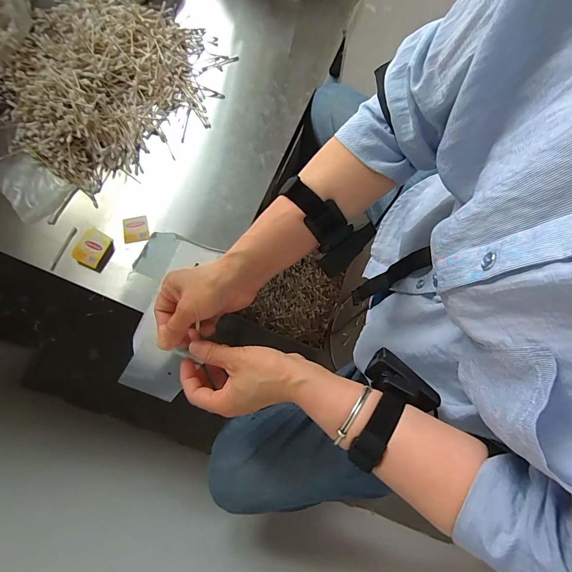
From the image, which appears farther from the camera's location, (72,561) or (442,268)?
(72,561)

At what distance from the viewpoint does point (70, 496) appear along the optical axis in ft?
2.558

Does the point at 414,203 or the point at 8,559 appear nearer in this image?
the point at 414,203

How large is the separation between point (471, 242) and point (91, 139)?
55.9 centimetres

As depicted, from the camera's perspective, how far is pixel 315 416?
31.5 cm

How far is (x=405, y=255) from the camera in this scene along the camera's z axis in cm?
41.7

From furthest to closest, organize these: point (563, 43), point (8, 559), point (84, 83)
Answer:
point (8, 559)
point (84, 83)
point (563, 43)

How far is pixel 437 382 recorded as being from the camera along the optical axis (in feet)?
1.222

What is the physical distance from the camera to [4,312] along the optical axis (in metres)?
0.944

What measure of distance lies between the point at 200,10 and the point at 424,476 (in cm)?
81.3

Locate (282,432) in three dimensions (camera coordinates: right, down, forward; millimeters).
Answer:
(-4, 193, 452)

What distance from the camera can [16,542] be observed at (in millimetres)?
699

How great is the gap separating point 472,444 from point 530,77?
0.888ft

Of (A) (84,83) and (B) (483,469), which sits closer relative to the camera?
(B) (483,469)

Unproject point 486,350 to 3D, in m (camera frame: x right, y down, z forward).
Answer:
(0.137, 0.044, 0.235)

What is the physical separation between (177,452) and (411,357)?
73.7 centimetres

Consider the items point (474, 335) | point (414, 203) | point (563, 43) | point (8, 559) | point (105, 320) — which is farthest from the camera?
point (105, 320)

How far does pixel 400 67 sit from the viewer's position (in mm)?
301

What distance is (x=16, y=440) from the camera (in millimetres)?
803

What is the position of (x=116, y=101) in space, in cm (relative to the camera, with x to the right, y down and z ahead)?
(-28.4, -31.0, 57.8)

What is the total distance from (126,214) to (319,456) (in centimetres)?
45.1

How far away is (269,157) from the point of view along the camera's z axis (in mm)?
571

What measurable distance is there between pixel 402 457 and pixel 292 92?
0.591 metres
